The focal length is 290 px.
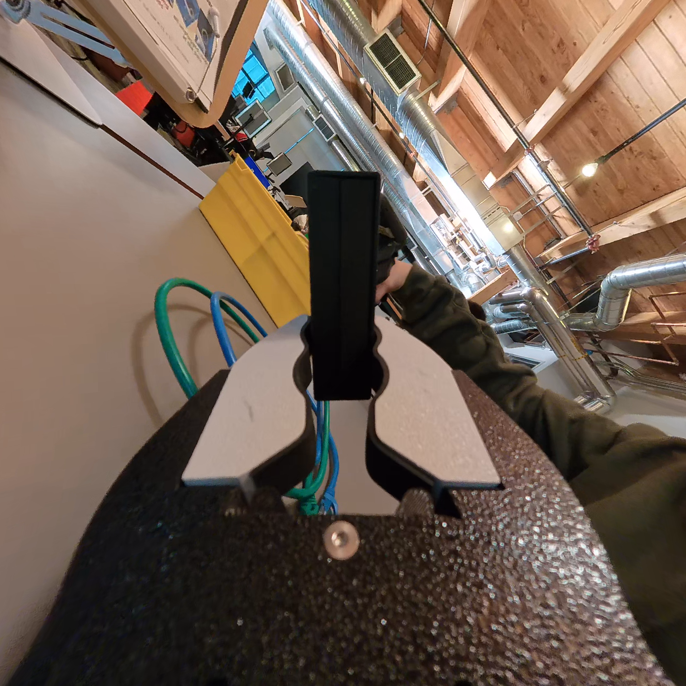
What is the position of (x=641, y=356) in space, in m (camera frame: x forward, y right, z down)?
(3.143, 3.264, 0.150)

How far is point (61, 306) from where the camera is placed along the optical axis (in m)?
0.141

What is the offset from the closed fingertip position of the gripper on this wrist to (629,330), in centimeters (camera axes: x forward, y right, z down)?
(304.1, 316.8, -13.0)

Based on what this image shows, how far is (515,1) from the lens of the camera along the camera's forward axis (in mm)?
2521

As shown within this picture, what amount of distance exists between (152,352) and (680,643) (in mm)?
440

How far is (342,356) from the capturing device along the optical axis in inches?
4.51

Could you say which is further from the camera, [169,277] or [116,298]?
[169,277]

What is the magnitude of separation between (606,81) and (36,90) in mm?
3686

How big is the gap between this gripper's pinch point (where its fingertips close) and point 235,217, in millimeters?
384

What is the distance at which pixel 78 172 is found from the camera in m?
0.229

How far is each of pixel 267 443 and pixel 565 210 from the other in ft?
15.373

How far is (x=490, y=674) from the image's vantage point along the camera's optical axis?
3.7cm

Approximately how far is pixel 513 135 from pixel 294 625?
184.47 inches

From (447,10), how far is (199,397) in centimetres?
489.2

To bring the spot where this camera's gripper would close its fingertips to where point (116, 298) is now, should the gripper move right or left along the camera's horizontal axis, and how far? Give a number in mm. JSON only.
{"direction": "left", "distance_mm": 138}

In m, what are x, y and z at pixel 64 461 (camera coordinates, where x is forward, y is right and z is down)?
(0.102, -0.099, 0.042)

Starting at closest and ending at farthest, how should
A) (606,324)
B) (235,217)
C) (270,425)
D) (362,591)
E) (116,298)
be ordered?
(362,591), (270,425), (116,298), (235,217), (606,324)

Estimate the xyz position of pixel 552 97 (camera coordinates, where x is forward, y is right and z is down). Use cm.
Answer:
(237.2, 172.4, -202.8)

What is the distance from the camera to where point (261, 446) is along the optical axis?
0.069m

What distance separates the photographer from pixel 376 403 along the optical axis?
0.081 meters

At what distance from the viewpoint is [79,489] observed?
3.97 inches

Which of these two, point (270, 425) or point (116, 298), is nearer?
point (270, 425)

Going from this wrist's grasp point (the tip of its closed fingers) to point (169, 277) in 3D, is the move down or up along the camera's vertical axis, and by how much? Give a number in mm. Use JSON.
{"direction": "up", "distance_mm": 46}

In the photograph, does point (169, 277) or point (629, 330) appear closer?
point (169, 277)

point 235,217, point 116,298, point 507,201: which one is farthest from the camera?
point 507,201

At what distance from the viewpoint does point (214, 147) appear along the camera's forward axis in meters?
3.508

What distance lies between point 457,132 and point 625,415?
4.119m
